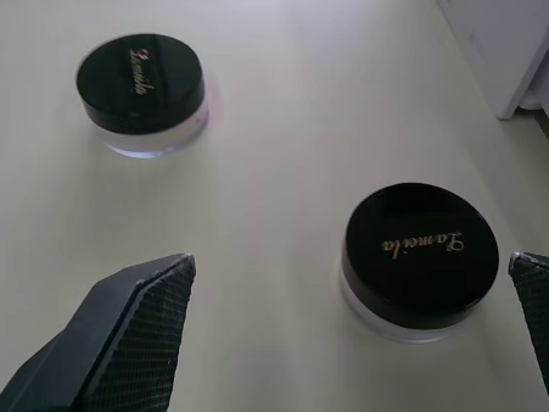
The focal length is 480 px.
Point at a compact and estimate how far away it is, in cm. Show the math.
Location: (420, 250)
Opposite edges: (358, 316), (469, 204)
Size in pixels = sqrt((469 - 358)**2 + (316 - 204)**2) = 158 px
Actual size ~ 5.3 cm
Depth = focal length * actual size / size in pixels = 480 * 5.3 / 158 = 16.1 cm
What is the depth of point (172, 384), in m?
0.085
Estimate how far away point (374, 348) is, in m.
0.159
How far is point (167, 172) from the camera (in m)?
0.202
